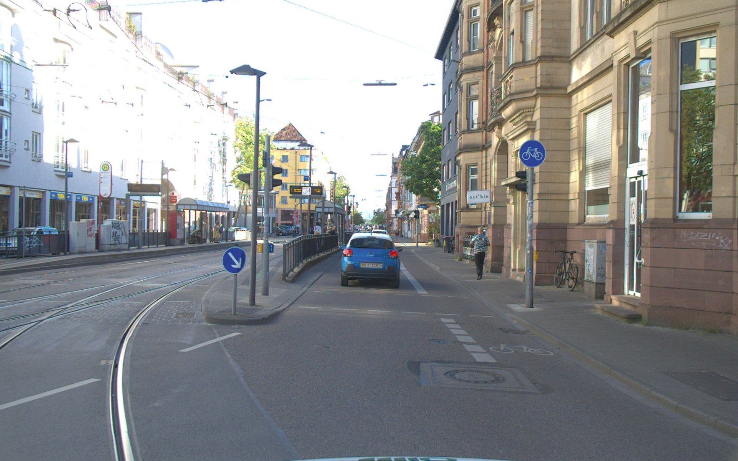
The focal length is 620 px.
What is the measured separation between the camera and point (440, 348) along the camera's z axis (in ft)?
25.0

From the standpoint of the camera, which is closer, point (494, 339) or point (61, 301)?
point (494, 339)

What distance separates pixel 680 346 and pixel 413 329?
11.5ft

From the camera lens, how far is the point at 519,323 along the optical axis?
35.3 ft

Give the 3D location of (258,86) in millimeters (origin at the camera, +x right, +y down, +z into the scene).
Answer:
(-2267, -2591, 12047)

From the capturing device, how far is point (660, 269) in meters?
10.5

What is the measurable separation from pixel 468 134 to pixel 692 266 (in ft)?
74.5

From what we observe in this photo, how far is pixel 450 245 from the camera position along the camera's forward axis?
41.5 metres

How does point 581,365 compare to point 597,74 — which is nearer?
point 581,365

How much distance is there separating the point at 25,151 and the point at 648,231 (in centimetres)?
3477

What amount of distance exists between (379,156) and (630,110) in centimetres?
4906

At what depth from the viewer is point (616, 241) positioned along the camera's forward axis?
563 inches

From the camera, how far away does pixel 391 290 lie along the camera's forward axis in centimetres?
1570

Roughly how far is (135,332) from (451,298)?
26.3 feet

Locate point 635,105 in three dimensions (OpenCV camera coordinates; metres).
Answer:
(5.15, -2.28, 12.26)

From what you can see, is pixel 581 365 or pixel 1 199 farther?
pixel 1 199

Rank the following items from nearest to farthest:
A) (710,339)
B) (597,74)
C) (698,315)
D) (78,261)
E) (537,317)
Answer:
(710,339)
(698,315)
(537,317)
(597,74)
(78,261)

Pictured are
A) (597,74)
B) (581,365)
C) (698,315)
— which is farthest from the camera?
(597,74)

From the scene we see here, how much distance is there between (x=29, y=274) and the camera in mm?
19185

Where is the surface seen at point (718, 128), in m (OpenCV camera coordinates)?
(5.50, -1.50, 9.95)

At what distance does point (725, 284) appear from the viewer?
986 cm

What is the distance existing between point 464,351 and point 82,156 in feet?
134

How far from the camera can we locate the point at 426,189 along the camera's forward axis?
6070 cm
